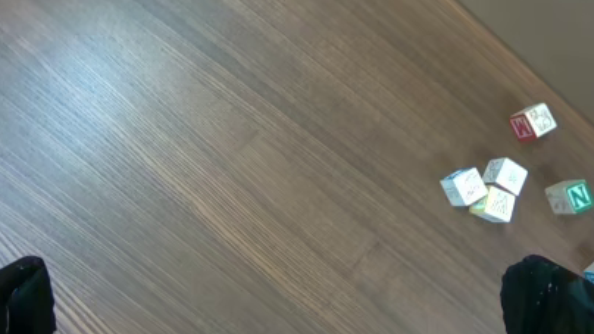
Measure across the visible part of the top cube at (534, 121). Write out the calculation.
Actual span: about 4.3 cm
Edge pixels: (514, 132), (550, 113)
Apparent span = sqrt((550 - 514)^2 + (132 - 113)^2) = 41 px
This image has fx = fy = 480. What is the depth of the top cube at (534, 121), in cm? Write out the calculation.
Depth = focal length * actual span / apparent span = 480 * 4.3 / 41 = 50.3 cm
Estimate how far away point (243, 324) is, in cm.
44.4
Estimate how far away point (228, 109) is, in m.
0.488
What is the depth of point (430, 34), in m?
0.558
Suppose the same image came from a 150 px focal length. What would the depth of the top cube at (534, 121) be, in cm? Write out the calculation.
Depth = focal length * actual span / apparent span = 150 * 4.3 / 41 = 15.7 cm
